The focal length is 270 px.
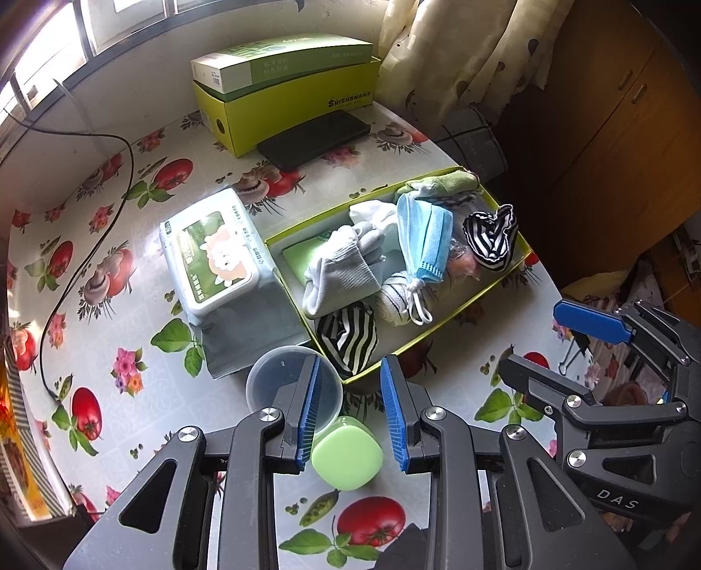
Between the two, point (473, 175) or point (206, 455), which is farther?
point (473, 175)

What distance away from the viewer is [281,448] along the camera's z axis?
0.070m

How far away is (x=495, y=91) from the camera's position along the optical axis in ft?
1.880

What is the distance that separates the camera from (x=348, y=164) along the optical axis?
1.123 feet

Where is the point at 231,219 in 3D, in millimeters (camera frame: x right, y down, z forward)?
(-106, -68, 220)

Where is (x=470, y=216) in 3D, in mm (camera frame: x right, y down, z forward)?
(140, -89, 280)

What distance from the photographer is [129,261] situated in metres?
0.259

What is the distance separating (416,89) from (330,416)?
561 millimetres

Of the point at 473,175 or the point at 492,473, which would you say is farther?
the point at 473,175

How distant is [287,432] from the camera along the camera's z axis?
7.5 centimetres

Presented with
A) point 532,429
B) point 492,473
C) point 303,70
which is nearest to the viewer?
point 492,473

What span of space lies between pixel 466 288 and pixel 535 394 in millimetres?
193

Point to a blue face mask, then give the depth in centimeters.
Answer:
[423,239], 22.1 centimeters

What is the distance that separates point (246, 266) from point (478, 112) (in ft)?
2.773

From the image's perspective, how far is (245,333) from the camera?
212 mm

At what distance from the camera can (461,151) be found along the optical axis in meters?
0.609

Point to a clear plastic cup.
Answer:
[269,377]

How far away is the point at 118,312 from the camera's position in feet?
0.773

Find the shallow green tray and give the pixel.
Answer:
[409, 337]

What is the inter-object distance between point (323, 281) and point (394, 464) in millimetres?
188

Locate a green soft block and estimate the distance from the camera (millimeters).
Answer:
(347, 453), 170 millimeters
